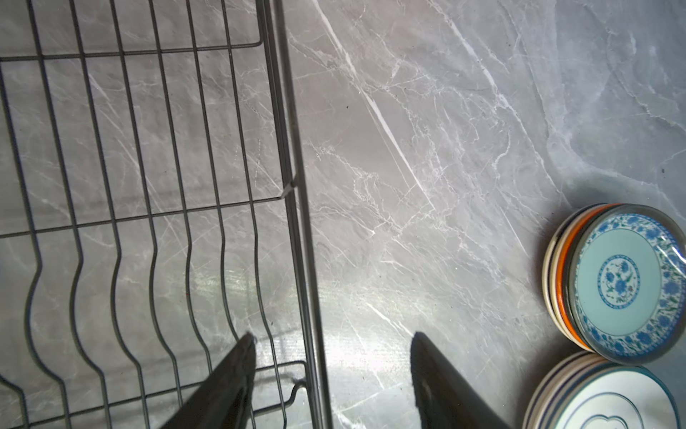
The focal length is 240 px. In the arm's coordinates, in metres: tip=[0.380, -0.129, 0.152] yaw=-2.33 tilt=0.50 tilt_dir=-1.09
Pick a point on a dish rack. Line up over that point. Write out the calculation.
Dish rack: pixel (287, 121)
Going straight down, the gripper lands at: (306, 268)
Error right in the picture: about -0.018 m
Error up in the picture: about 0.129 m
Picture right, in the arm's axes = (cos(yaw), sin(yaw)) = (cos(-2.33), sin(-2.33)) = (-0.688, -0.725)
Picture up, in the arm's axes = (-sin(yaw), cos(yaw)) = (0.725, -0.688)
Move = error right * picture right + error up * picture up = -0.018 * (-0.688, -0.725) + 0.129 * (0.725, -0.688) = (0.106, -0.076) m
Target = tip + move = (0.380, -0.129) + (0.106, -0.076) = (0.486, -0.205) m
Distance to move = sqrt(0.106^2 + (-0.076)^2) = 0.130 m
Already lined up (within 0.02 m)? 0.130 >= 0.02, so no
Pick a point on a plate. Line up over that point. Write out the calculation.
Plate: pixel (618, 398)
Going straight down, the gripper lands at: (306, 268)
Error right in the picture: about 0.335 m
Error up in the picture: about -0.141 m
Picture right, in the arm's axes = (cos(yaw), sin(yaw)) = (cos(-2.33), sin(-2.33)) = (-0.688, -0.725)
Picture up, in the arm's axes = (-sin(yaw), cos(yaw)) = (0.725, -0.688)
Move = error right * picture right + error up * picture up = 0.335 * (-0.688, -0.725) + (-0.141) * (0.725, -0.688) = (-0.333, -0.146) m
Target = tip + move = (0.380, -0.129) + (-0.333, -0.146) = (0.047, -0.275) m
Distance to move = sqrt((-0.333)^2 + (-0.146)^2) = 0.364 m
Already lined up (within 0.02 m)? 0.364 >= 0.02, so no
